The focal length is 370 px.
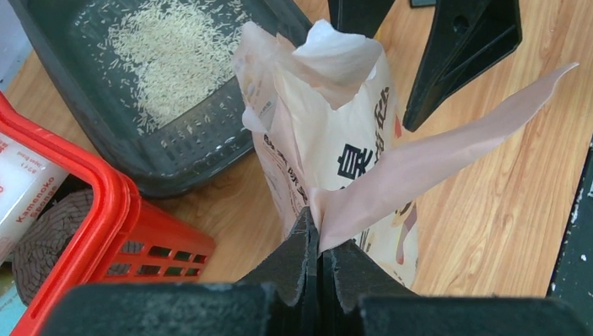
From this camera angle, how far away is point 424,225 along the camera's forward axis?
38.3 cm

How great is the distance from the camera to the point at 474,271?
36.3 cm

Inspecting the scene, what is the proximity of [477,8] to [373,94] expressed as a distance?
7.9cm

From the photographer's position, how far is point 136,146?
0.37 metres

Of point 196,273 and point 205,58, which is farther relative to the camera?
point 205,58

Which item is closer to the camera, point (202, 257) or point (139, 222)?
point (139, 222)

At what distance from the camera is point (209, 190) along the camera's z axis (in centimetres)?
43.4

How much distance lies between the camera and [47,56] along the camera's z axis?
15.73 inches

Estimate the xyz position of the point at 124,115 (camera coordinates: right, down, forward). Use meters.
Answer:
(-0.214, -0.066, 0.472)

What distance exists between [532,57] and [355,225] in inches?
16.50

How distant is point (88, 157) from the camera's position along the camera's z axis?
19.0 cm

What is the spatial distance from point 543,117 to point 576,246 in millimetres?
143

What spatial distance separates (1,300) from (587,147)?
0.59 m

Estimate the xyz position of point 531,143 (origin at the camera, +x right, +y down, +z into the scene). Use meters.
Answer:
(0.261, -0.028, 0.385)

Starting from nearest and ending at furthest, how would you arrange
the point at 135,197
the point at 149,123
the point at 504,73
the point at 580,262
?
the point at 135,197
the point at 580,262
the point at 504,73
the point at 149,123

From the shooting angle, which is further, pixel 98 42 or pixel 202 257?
pixel 98 42

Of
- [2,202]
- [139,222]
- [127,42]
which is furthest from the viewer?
[127,42]

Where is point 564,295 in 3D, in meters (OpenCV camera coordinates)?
(0.268, 0.128, 0.340)

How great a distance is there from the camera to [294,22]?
375mm

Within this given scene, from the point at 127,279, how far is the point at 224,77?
0.29 metres

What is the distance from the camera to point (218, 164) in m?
0.37

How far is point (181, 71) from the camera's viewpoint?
469 millimetres

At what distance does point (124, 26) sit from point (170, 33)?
72 millimetres
